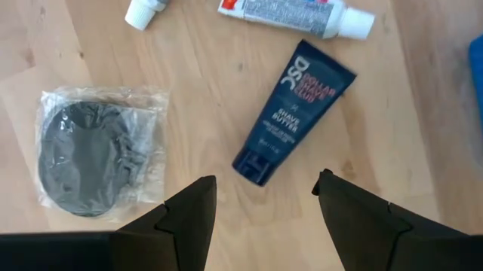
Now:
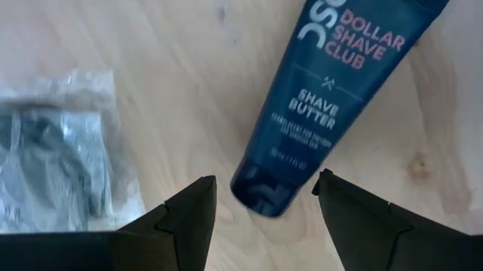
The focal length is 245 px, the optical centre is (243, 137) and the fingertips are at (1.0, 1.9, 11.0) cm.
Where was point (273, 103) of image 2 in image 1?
[263, 116]
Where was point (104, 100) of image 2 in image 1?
[159, 106]
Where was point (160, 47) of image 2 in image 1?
[201, 80]
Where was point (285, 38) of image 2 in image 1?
[274, 83]
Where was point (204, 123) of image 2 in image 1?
[218, 128]
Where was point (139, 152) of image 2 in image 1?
[171, 142]
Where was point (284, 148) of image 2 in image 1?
[267, 139]
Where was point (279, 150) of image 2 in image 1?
[264, 140]
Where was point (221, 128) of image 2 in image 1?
[229, 132]
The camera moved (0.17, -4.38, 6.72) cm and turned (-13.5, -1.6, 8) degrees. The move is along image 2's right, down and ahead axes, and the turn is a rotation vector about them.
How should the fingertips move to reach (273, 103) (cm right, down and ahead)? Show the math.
Match in image 1: (263, 116)
Lens distortion: small
Corrected for the turn = (263, 116) rotated by (13.5, 1.6, -8) degrees = (264, 52)
Disparity in y = 52 - 103 = -51 px
Pixels from centre = 52 - 137 = -85 px
Depth = (focal length · move down - pixels from centre · move ahead) / disparity = (245 · (-4.38) - (-85) · 6.72) / (-51) = (-1073.1 - (-571.2)) / (-51) = -501.9 / (-51) = 9.8 cm
Right of the camera = (x - centre x) · depth / focal length = (273 - 243) · 9.8 / 245 = 1.2 cm
Down from the camera = (y - centre y) · depth / focal length = (103 - 137) · 9.8 / 245 = -1.4 cm
Offset = (right, down, depth) - fingertips = (1.2, -1.4, 9.8) - (1.0, 1.9, 11.0) = (0.2, -3.3, -1.2) cm
Between the fingers? no
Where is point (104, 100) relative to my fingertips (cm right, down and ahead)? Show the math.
Match in image 1: (159, 106)
Lens distortion: small
Corrected for the turn = (159, 106) rotated by (13.5, 1.6, -8) degrees = (154, 58)
Disparity in x = 154 - 104 = 50 px
Pixels from centre = 154 - 243 = -89 px
Depth = (focal length · move right - pixels from centre · move ahead) / disparity = (245 · 0.17 - (-89) · 6.72) / 50 = (41.65 - (-598.08)) / 50 = 639.73 / 50 = 12.8 cm
Right of the camera = (x - centre x) · depth / focal length = (104 - 243) · 12.8 / 245 = -7.3 cm
Down from the camera = (y - centre y) · depth / focal length = (100 - 137) · 12.8 / 245 = -1.9 cm
Offset = (right, down, depth) - fingertips = (-7.3, -1.9, 12.8) - (1.0, 1.9, 11.0) = (-8.3, -3.8, 1.8) cm
Between the fingers? no
